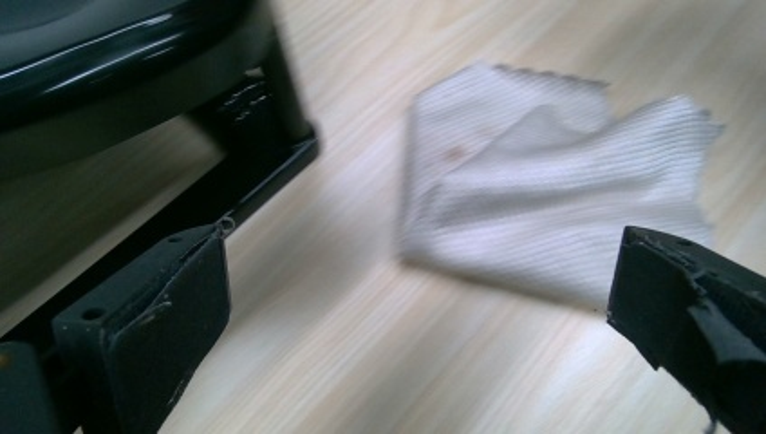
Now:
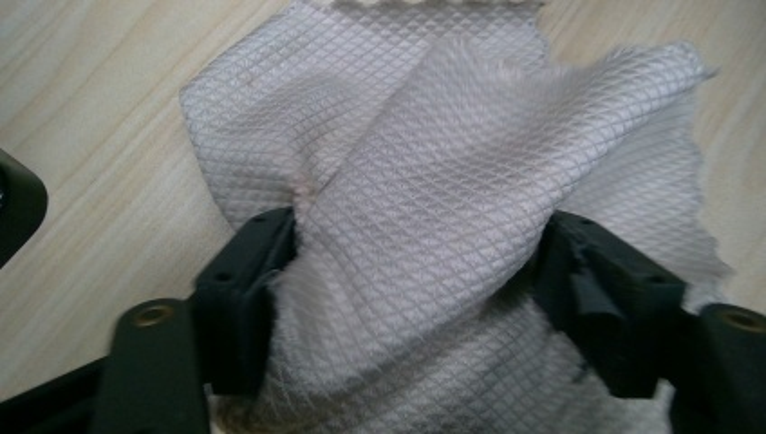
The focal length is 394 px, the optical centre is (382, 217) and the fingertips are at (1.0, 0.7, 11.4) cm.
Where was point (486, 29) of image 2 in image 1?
[576, 92]
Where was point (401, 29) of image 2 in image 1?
[527, 85]
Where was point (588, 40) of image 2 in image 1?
[630, 106]
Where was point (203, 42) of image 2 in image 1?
[412, 71]
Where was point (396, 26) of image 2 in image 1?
[524, 83]
